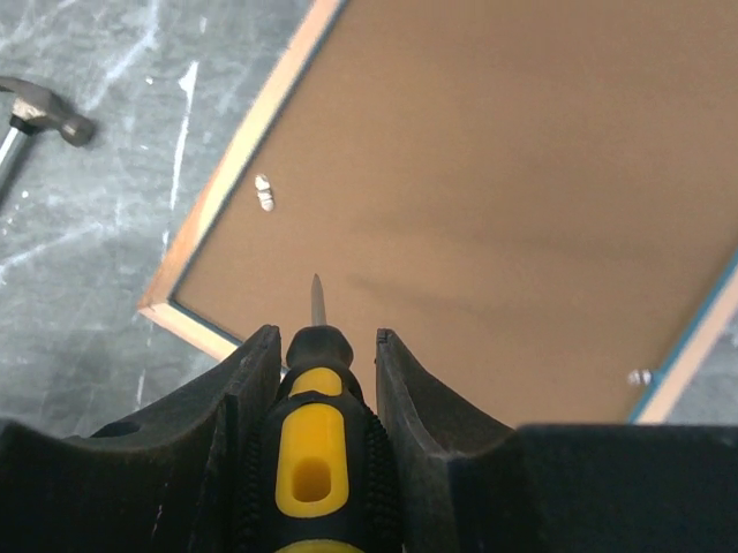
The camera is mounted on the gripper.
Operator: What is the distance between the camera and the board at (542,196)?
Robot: 13.2 inches or so.
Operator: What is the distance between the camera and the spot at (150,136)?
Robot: 13.0 inches or so.
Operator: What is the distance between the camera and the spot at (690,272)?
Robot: 13.5 inches or so.
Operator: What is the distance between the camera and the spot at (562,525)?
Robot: 1.2 inches or so.
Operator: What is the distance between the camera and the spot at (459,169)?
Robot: 13.1 inches or so.
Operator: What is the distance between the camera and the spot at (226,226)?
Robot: 12.9 inches or so.
